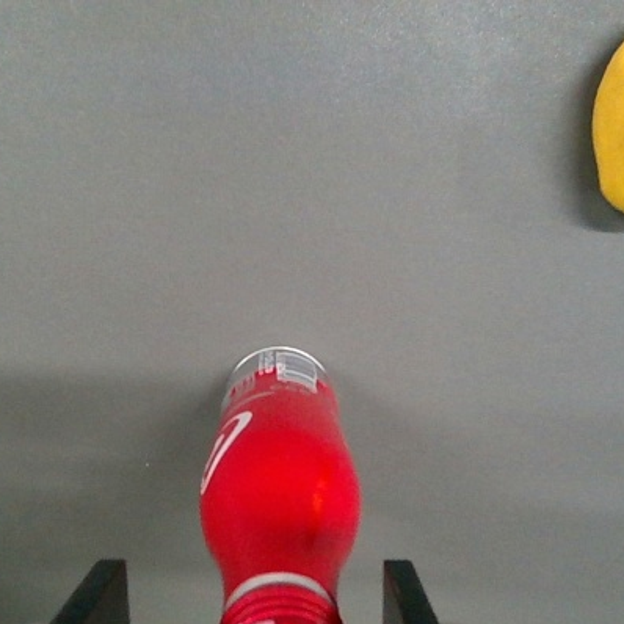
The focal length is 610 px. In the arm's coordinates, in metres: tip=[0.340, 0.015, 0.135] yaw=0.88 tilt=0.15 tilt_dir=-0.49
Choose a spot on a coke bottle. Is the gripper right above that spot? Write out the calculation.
Coke bottle: pixel (278, 541)
Going straight down, the gripper lands at: (246, 584)
Offset right in the image ≈ 0.009 m
Offset up in the image ≈ 0.015 m
Image right, in the arm's axes = (cos(yaw), sin(yaw)) = (cos(0.88), sin(0.88)) = (0.637, 0.771)
Image up, in the arm's axes = (-sin(yaw), cos(yaw)) = (-0.771, 0.637)
Move = offset right × image right + offset up × image up = 0.009 × (0.637, 0.771) + 0.015 × (-0.771, 0.637) = (-0.006, 0.016) m
Target = tip + move = (0.340, 0.015) + (-0.006, 0.016) = (0.334, 0.031) m
Length of the move = √((-0.006)² + 0.016²) = 0.017 m
Lined up (within 0.02 m)? 0.017 < 0.02, so yes
